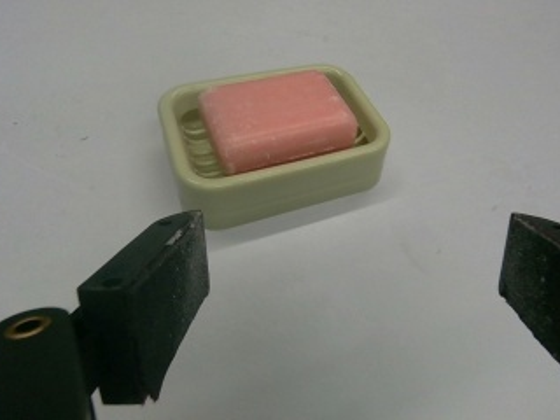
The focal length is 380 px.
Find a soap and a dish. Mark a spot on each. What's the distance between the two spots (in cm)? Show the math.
Soap: pixel (279, 119), depth ≈ 19.7 cm
Dish: pixel (287, 188), depth ≈ 20.3 cm
Gap in the image plane ≈ 3.5 cm
Depth gap = 20.3 − 19.7 = 0.6 cm
Distance = √(gap in the image plane² + depth gap²) = √(3.5² + 0.6²) = 3.6 cm
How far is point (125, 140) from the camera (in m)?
0.236
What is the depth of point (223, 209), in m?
0.195
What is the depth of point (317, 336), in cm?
17.9
